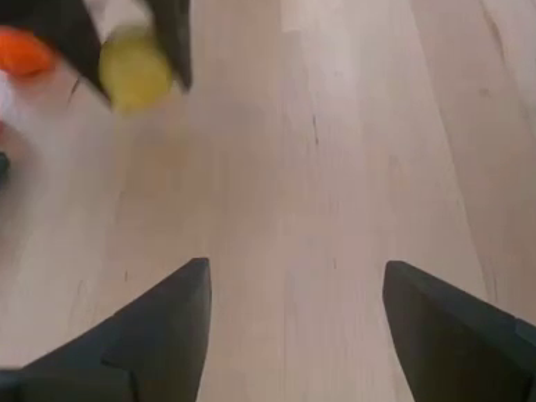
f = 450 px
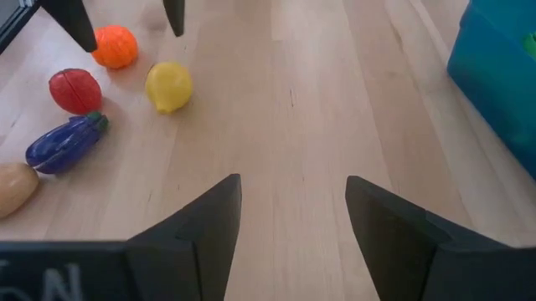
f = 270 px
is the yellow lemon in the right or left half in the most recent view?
Left
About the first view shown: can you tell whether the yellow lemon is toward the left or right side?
Left
